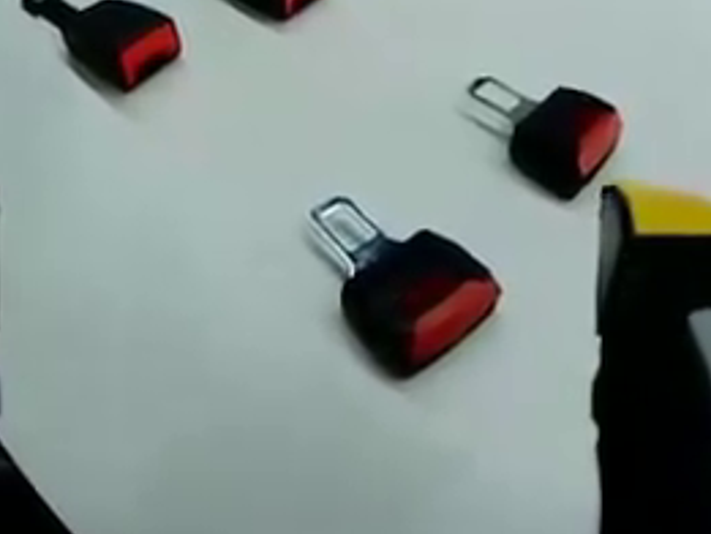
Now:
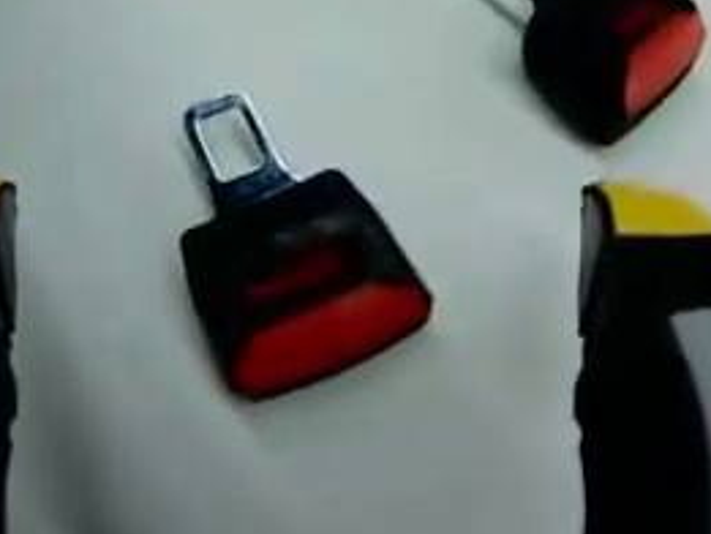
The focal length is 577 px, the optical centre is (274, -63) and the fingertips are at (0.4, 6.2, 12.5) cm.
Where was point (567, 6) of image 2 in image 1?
[534, 120]
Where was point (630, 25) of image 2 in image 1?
[577, 126]
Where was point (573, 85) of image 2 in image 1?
[545, 166]
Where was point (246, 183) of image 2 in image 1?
[369, 247]
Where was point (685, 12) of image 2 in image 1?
[609, 112]
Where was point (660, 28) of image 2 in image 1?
[595, 124]
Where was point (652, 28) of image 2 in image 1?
[591, 124]
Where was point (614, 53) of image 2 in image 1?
[569, 143]
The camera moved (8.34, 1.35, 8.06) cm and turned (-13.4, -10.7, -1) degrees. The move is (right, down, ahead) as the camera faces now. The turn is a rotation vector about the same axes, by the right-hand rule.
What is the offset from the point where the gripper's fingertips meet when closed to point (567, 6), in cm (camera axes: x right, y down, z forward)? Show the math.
Same point in image 1: (534, 120)
Lens distortion: too large to triangulate
Depth by eye ≈ 15.6 cm
Right of the camera ≈ 8.8 cm
Down from the camera ≈ 2.1 cm
Offset = (right, down, depth) - fingertips = (8.8, 2.1, 15.6) - (0.4, 6.2, 12.5) = (8.4, -4.1, 3.1) cm
Between the fingers? no
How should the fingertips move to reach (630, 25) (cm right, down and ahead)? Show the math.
Same point in image 1: (577, 126)
Lens distortion: too large to triangulate
Depth by eye ≈ 13.9 cm
Right of the camera ≈ 10.1 cm
Down from the camera ≈ 2.5 cm
Offset = (right, down, depth) - fingertips = (10.1, 2.5, 13.9) - (0.4, 6.2, 12.5) = (9.7, -3.7, 1.4) cm
Between the fingers? no
